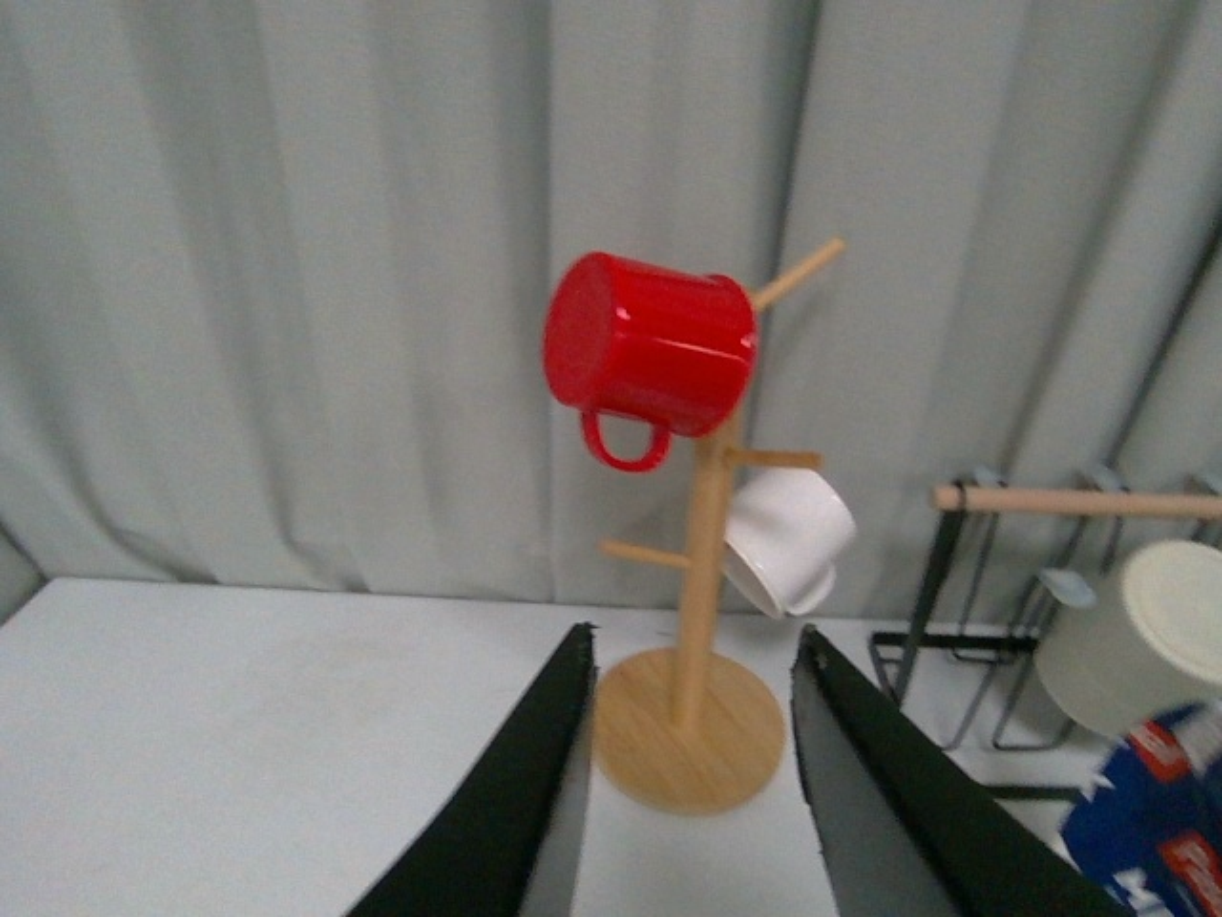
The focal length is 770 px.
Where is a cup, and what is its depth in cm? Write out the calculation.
Pixel: (652, 344)
Edge pixels: (543, 347), (745, 387)
Size in the image = √((745 − 543)² + (387 − 347)²) = 206 px
Real size ≈ 8.9 cm
Depth = focal length × real size ÷ size in the image = 770 × 8.9 ÷ 206 = 33.3 cm
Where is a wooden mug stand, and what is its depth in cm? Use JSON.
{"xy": [690, 730], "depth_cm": 47.1}
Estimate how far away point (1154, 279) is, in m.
0.399
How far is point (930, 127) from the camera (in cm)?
35.4
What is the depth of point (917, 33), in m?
0.332
